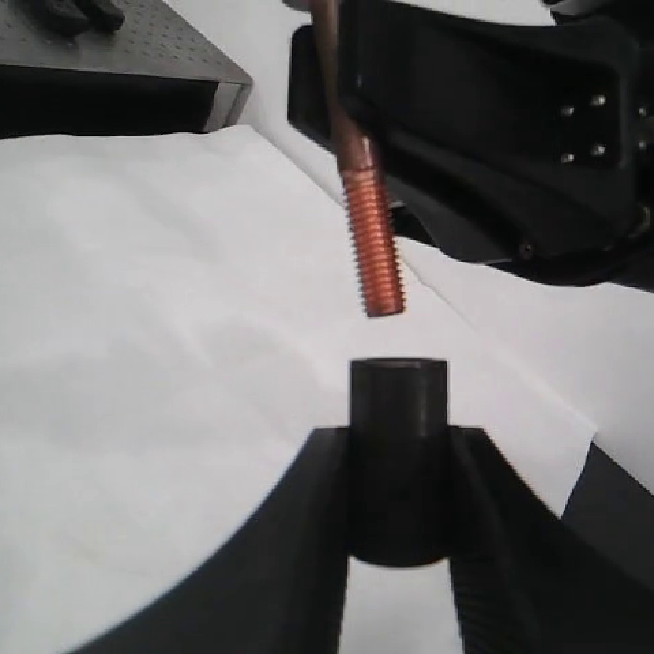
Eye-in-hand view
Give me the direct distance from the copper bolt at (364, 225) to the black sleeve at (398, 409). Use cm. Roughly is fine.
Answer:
Roughly 3 centimetres
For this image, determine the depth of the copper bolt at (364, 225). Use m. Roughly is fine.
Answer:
Roughly 0.12 metres
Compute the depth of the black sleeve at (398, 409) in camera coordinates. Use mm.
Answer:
Roughly 106 millimetres
